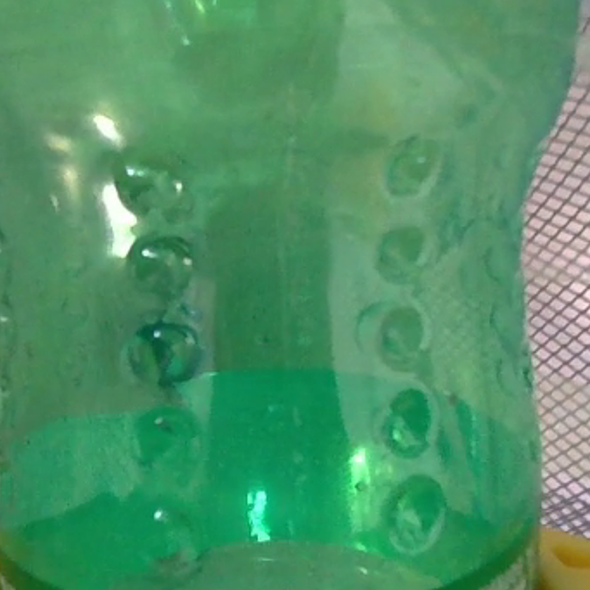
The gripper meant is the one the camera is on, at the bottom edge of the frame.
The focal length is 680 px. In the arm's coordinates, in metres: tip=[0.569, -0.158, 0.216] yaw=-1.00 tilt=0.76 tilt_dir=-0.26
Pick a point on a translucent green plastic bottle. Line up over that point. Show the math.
Translucent green plastic bottle: at (258, 241)
Where the gripper would land: (270, 561)
Error right in the picture ≈ -0.017 m
Error up in the picture ≈ 0.040 m
Picture right, in the arm's axes = (cos(yaw), sin(yaw)) = (cos(-1.00), sin(-1.00)) = (0.540, -0.841)
Picture up, in the arm's axes = (-sin(yaw), cos(yaw)) = (0.841, 0.540)
Move = error right * picture right + error up * picture up = -0.017 * (0.540, -0.841) + 0.040 * (0.841, 0.540) = (0.024, 0.036) m
New position = tip + move = (0.569, -0.158) + (0.024, 0.036) = (0.593, -0.122) m
Distance to move = sqrt(0.024^2 + 0.036^2) = 0.043 m
Lined up before the move (within 0.02 m)? 0.043 >= 0.02, so no
